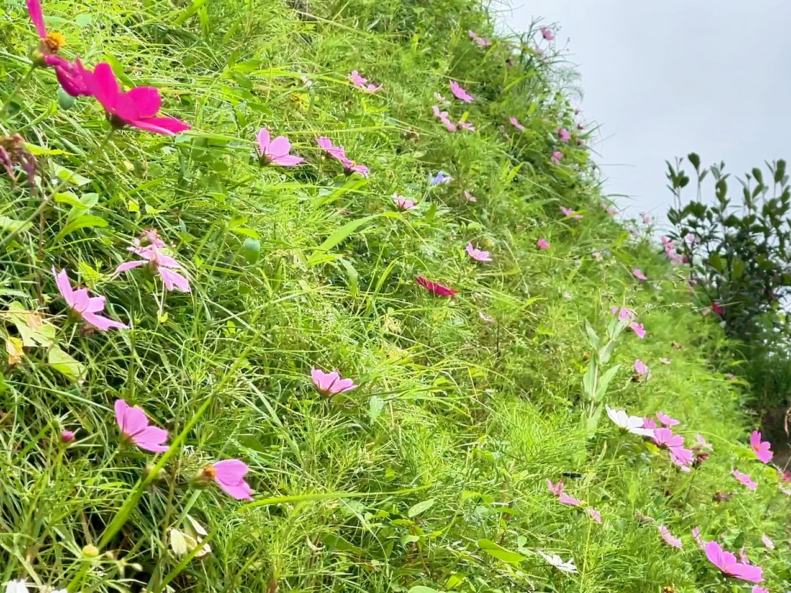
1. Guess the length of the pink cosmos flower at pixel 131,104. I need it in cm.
Around 7.0cm.
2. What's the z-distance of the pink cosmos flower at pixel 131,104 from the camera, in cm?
Around 64.8cm.
